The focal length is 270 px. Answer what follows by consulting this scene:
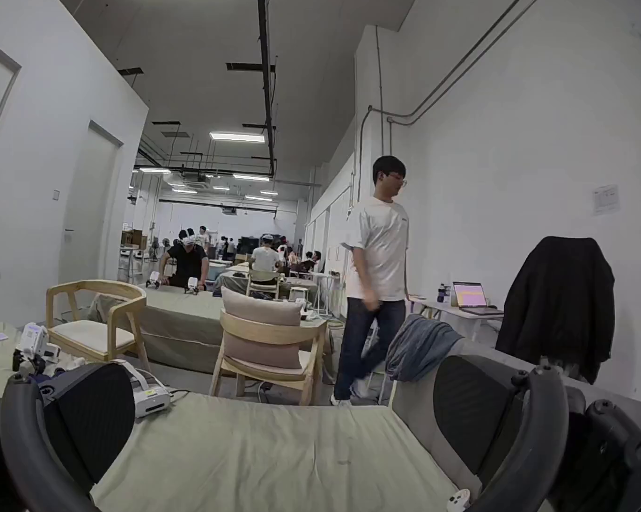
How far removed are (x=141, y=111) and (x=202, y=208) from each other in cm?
469.7

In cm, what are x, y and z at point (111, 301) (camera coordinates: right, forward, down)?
(-165.3, 168.2, 41.6)

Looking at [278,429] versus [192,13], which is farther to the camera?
[192,13]

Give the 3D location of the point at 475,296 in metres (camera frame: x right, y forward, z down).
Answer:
(1.200, 1.852, 0.327)

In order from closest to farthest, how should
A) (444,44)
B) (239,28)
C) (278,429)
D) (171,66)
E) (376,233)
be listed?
(278,429) → (376,233) → (444,44) → (239,28) → (171,66)

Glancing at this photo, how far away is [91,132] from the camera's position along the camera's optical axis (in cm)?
206.2

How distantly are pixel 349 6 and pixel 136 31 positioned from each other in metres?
4.33

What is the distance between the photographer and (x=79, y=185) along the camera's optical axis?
6.869 ft

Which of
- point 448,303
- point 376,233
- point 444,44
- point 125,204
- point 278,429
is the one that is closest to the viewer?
point 278,429

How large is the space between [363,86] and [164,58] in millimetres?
4658

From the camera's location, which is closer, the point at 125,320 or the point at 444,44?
the point at 125,320

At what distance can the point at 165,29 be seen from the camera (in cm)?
335.3

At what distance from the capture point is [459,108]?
247.6 centimetres

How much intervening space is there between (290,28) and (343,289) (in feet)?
16.48

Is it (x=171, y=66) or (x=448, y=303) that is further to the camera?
(x=171, y=66)

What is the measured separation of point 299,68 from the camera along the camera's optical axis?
16.809ft

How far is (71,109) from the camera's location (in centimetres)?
157.9

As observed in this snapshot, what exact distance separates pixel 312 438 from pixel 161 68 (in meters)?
7.52

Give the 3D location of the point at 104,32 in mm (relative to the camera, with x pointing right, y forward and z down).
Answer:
(-4368, 2864, -4644)

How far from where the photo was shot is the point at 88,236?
2398 mm

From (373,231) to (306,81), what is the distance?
18.685 ft

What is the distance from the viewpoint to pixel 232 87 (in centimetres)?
581.0

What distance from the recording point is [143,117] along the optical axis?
3.08m
